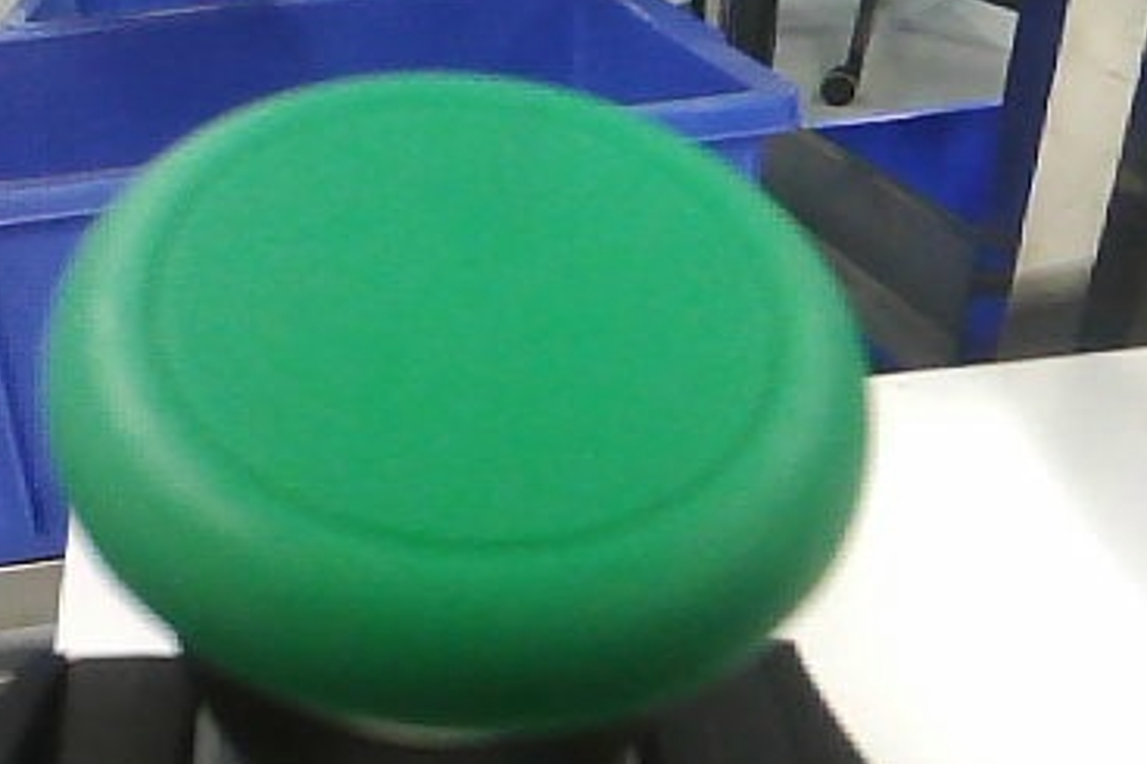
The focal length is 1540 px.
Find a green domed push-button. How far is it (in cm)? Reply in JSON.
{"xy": [459, 394], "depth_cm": 7.9}
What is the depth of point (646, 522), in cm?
7.4
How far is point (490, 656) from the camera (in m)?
0.073
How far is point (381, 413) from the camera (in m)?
0.078
